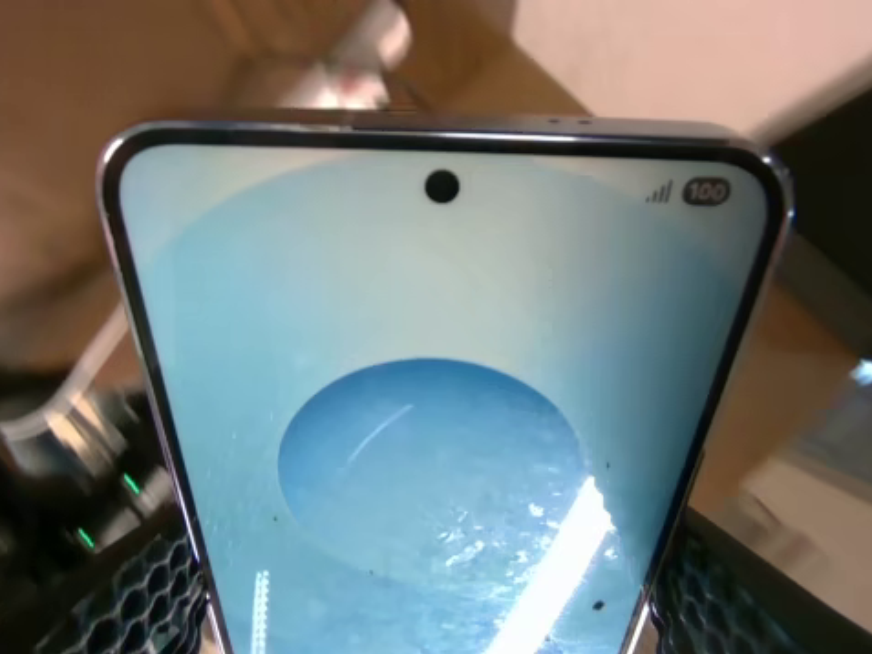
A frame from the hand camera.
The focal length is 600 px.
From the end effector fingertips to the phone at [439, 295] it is 4.7 cm.
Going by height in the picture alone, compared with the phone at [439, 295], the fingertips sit lower.
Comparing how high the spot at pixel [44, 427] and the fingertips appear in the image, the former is higher.
